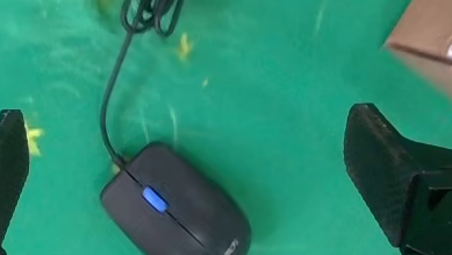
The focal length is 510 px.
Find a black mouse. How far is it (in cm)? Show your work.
Location: (178, 212)
Edge pixels: (144, 253), (215, 182)
Size in pixels = √((215 − 144)² + (253 − 182)²) = 100 px
Actual size ≈ 6.3 cm
Distance = focal length × actual size ÷ size in pixels = 510 × 6.3 ÷ 100 = 32.1 cm
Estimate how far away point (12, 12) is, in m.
0.26
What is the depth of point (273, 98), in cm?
32.5
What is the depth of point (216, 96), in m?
0.31
